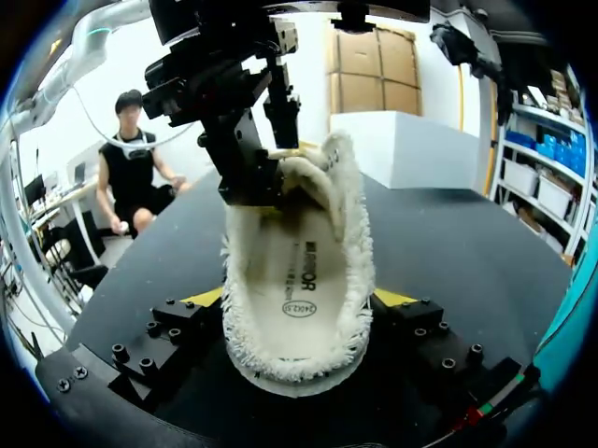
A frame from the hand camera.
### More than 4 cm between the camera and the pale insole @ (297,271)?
yes

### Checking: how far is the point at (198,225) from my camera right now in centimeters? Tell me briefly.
That's 22.3 cm.

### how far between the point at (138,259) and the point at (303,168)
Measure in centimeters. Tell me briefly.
About 19.0 cm.

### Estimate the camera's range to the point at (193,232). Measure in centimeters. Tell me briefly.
The depth is 20.6 cm.

